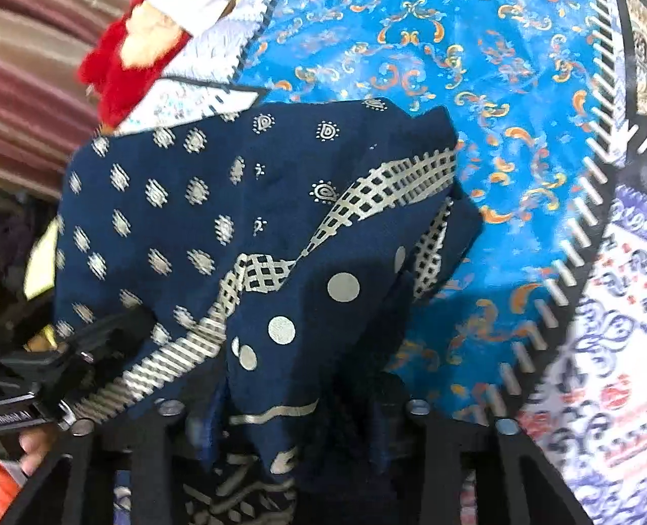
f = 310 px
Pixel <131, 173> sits 12cm from the camera.
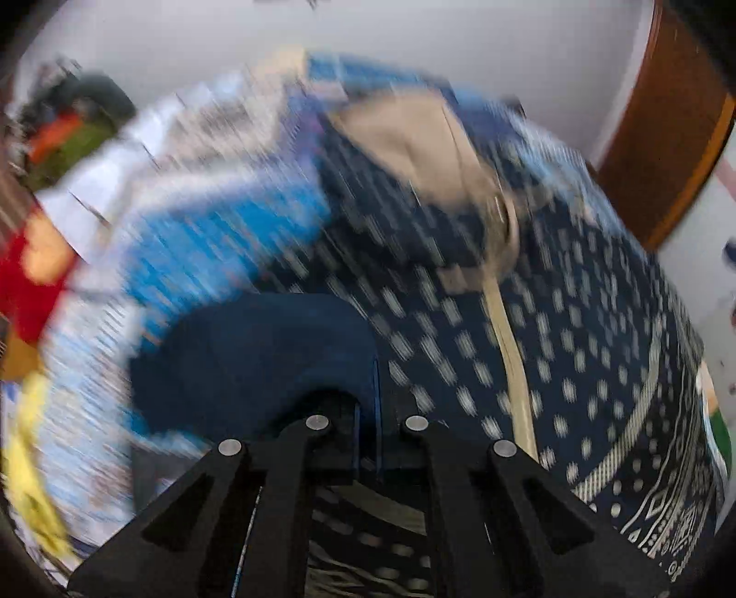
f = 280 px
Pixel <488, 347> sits 19cm from the camera.
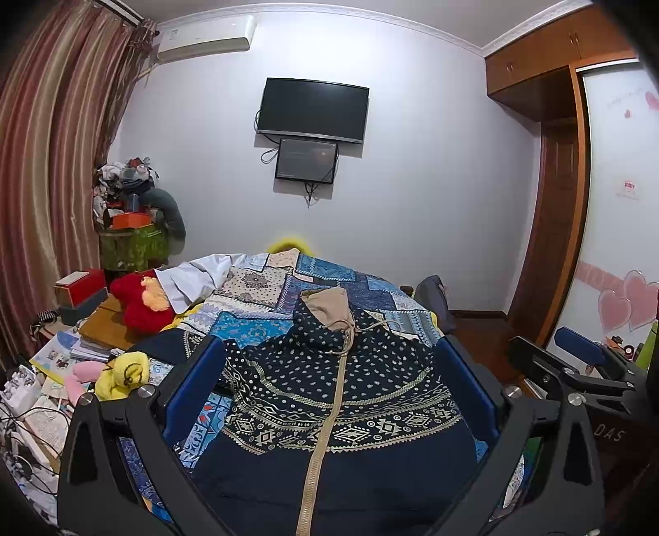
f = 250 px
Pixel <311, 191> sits 176cm from the camera.
